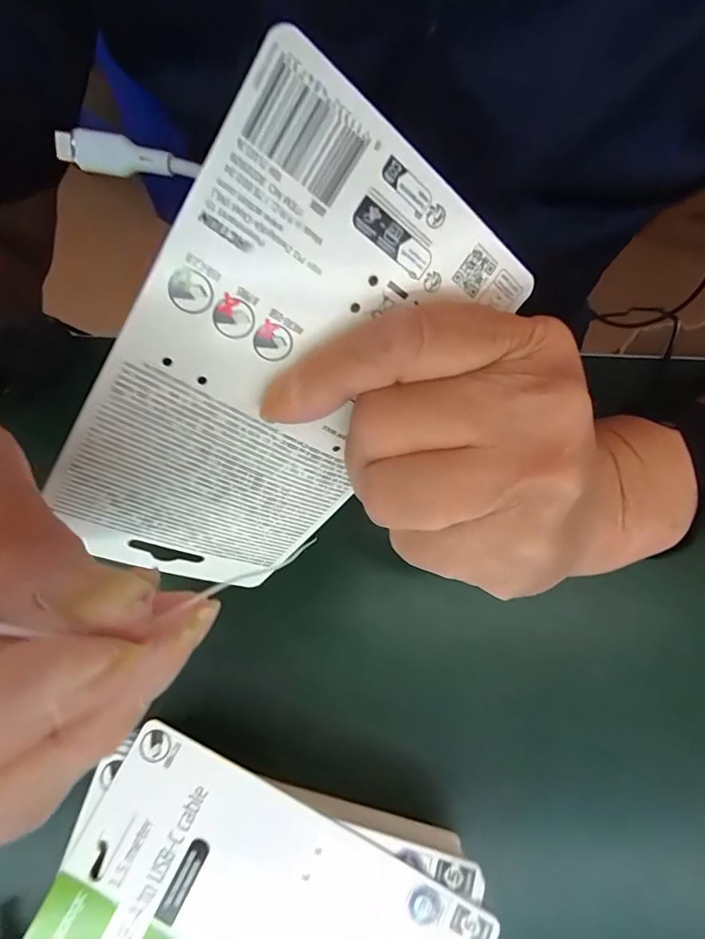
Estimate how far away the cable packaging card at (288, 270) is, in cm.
15.6
